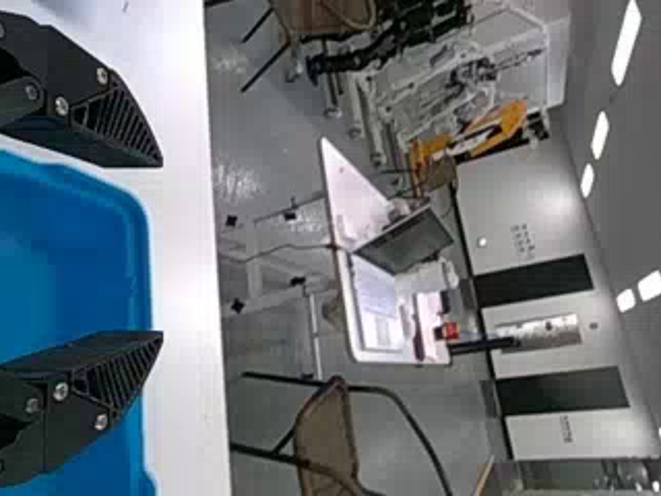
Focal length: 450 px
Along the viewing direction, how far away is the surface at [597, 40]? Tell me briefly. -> The distance from the camera to the surface at [597, 40] is 562.8 cm.
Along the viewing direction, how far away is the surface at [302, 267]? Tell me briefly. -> The distance from the camera to the surface at [302, 267] is 255.1 cm.
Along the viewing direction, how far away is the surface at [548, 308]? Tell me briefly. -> The distance from the camera to the surface at [548, 308] is 894.3 cm.
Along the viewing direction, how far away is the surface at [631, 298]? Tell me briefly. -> The distance from the camera to the surface at [631, 298] is 754.0 cm.
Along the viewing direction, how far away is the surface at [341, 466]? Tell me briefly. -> The distance from the camera to the surface at [341, 466] is 148.3 cm.
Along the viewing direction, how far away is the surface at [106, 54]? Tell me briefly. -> The distance from the camera to the surface at [106, 54] is 44.9 cm.
